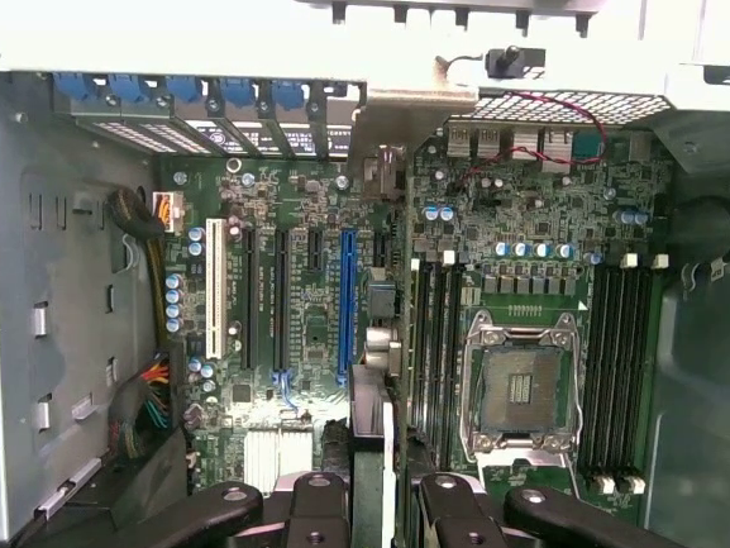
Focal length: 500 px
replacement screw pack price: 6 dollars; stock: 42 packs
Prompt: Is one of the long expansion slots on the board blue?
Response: Yes, one of the long expansion slots is blue.

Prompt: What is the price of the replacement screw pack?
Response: The replacement screw pack costs 6 dollars.

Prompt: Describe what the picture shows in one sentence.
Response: A black gripper reaches into an open metal computer case containing a green circuit board with expansion slots, memory slots and a processor socket.

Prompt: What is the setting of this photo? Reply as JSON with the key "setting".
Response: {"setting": "inside an open computer case"}

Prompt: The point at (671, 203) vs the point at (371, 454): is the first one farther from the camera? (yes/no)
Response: Yes.

